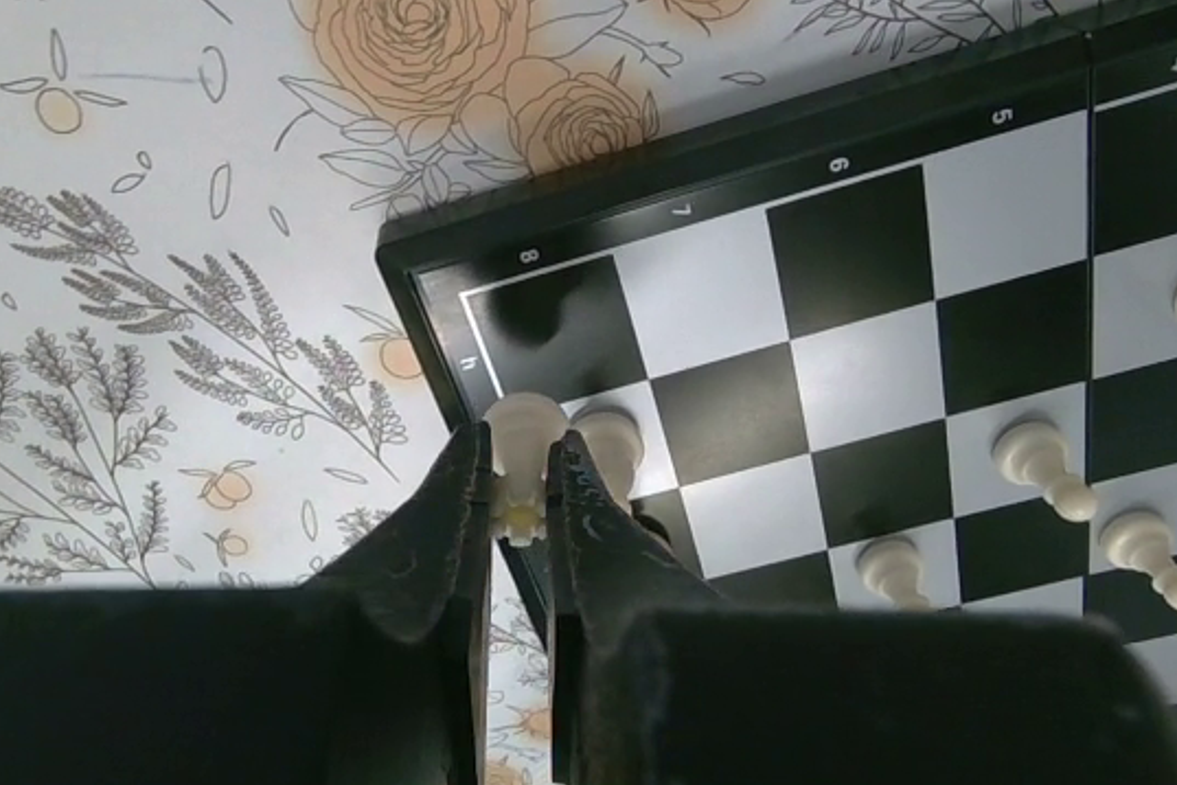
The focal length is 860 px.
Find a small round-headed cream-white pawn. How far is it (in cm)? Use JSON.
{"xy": [888, 566], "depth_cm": 20.9}
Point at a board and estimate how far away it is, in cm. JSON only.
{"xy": [825, 292], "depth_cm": 17.9}
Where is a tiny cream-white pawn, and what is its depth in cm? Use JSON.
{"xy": [1031, 452], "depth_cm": 19.3}
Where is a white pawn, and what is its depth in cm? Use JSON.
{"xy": [529, 424], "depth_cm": 15.9}
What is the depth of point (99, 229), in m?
0.186
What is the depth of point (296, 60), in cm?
17.0
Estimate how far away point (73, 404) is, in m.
0.207
